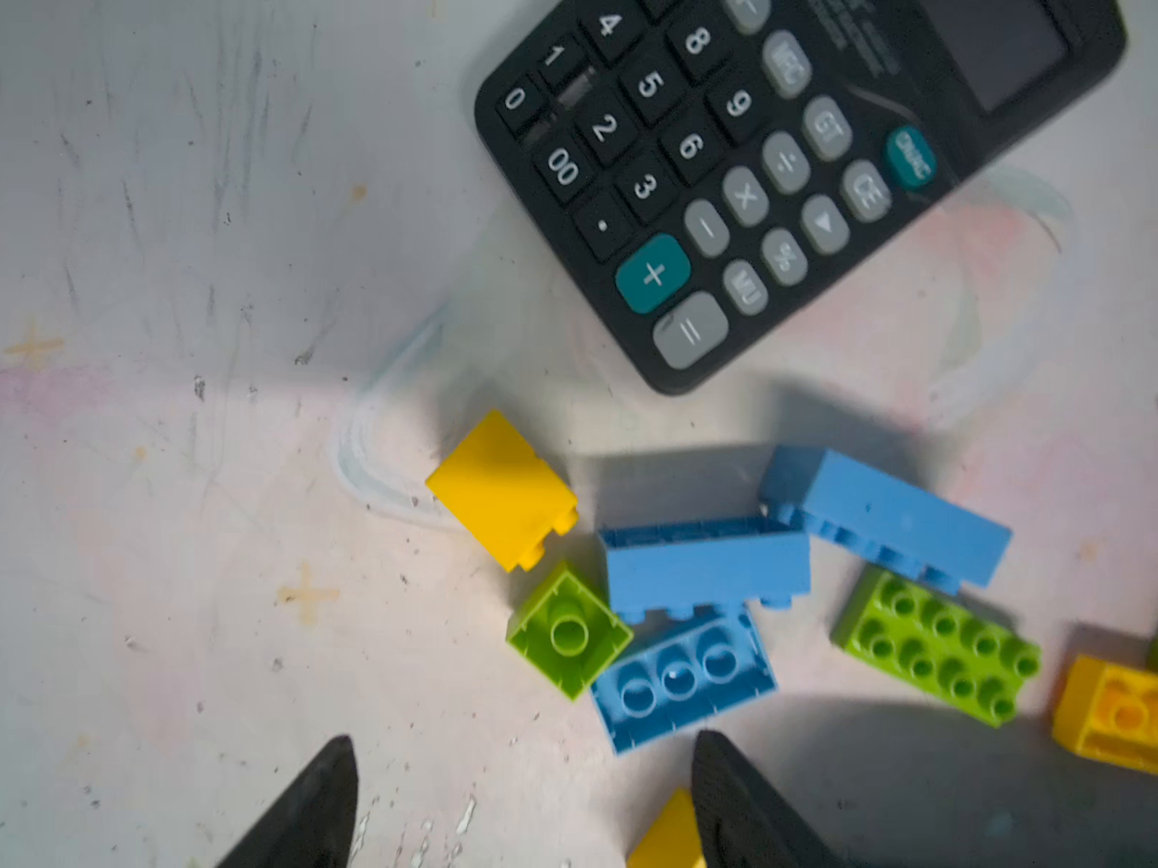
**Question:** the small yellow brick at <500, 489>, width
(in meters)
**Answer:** 0.039 meters

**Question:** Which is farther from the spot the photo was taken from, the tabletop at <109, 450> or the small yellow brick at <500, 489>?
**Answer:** the tabletop

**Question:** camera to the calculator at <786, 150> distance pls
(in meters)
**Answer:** 0.143 meters

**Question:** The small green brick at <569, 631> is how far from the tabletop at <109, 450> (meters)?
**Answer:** 0.186 meters

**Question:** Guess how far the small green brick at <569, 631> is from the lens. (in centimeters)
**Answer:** 17.2 centimeters

